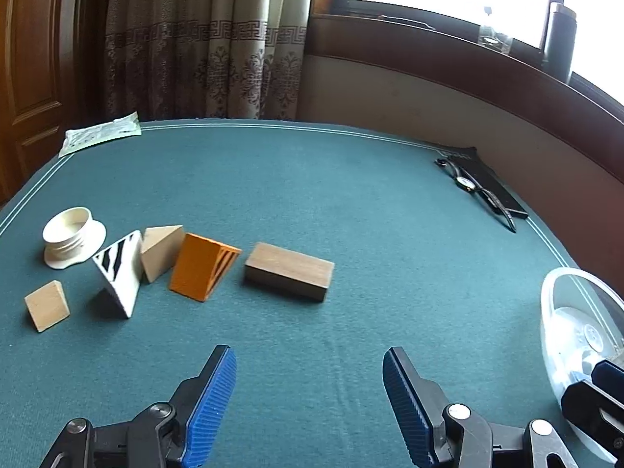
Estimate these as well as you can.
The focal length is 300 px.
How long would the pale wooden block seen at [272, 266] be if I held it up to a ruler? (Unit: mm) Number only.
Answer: 59
